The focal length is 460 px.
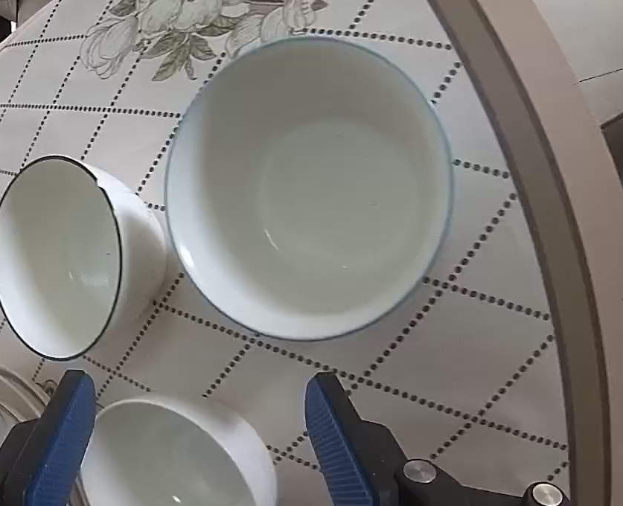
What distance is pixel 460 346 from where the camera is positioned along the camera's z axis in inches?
8.31

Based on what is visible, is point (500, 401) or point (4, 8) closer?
point (500, 401)

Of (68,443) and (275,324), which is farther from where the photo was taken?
(275,324)

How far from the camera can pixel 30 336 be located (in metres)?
0.229

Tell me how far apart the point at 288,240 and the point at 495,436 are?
0.148 meters

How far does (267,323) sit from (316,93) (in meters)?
0.105

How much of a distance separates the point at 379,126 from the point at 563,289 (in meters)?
0.119

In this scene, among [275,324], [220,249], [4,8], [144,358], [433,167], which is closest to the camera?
[433,167]

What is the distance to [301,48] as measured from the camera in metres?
0.168

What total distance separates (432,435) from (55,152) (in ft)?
1.012

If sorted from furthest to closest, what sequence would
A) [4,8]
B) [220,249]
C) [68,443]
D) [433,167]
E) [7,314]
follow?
[4,8] → [7,314] → [220,249] → [433,167] → [68,443]

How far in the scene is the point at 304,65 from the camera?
0.176 m

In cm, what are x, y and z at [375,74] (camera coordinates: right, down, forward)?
(2.6, -6.6, 16.2)

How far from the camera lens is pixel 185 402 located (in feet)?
0.682

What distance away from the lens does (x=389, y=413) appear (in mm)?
222

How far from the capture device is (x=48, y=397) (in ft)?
0.885

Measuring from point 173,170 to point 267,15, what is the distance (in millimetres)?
119

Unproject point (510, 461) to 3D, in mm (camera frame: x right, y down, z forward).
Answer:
(107, 102, 201)

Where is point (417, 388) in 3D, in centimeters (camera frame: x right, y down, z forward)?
(5.5, 6.6, 21.8)

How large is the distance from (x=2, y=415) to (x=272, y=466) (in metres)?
0.231

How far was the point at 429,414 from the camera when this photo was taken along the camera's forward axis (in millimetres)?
216

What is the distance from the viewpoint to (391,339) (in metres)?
0.222

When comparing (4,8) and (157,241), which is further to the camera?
(4,8)
